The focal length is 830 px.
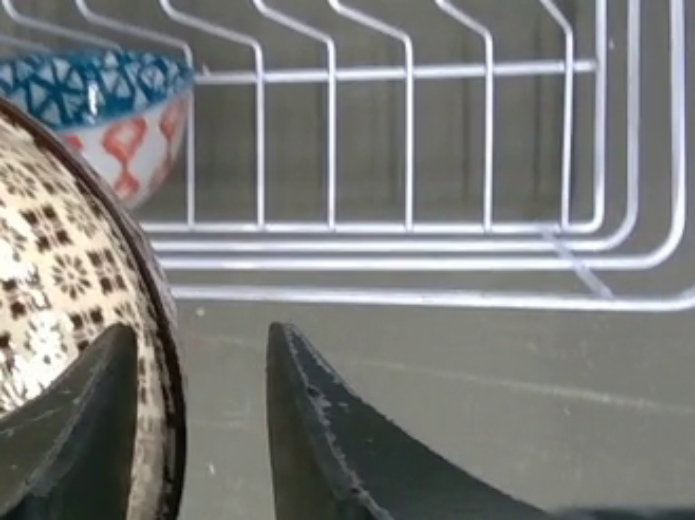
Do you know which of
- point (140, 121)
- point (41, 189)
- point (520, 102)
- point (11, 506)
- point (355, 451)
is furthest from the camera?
point (520, 102)

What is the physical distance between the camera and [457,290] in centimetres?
36.0

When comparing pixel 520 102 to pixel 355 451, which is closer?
pixel 355 451

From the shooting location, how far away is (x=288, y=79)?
350 millimetres

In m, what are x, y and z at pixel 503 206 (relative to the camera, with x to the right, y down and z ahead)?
(0.063, -0.022, 0.353)

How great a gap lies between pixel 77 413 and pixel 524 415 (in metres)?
0.29

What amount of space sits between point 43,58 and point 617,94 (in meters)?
0.23

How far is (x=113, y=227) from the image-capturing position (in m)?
0.15

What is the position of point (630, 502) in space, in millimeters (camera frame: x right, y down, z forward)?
(116, 100, 367)

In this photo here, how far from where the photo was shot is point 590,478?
36.7 centimetres

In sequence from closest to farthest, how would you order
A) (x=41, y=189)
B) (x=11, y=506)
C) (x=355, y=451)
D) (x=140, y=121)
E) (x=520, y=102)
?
(x=11, y=506)
(x=355, y=451)
(x=41, y=189)
(x=140, y=121)
(x=520, y=102)

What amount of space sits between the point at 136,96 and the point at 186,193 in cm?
5.1

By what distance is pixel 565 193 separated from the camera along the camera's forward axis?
1.147 ft

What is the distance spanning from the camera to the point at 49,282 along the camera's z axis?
16.9 cm

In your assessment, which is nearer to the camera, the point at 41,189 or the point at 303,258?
the point at 41,189

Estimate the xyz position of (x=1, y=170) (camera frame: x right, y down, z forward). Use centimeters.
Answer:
(-6.9, -1.8, 15.6)

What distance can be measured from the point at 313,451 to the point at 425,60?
280mm

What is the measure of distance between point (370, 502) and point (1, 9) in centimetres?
35.2

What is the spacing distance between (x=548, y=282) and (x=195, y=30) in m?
0.18

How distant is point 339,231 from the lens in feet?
1.17

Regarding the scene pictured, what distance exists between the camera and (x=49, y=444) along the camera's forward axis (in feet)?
0.28

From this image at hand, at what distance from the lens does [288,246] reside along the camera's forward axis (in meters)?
0.36
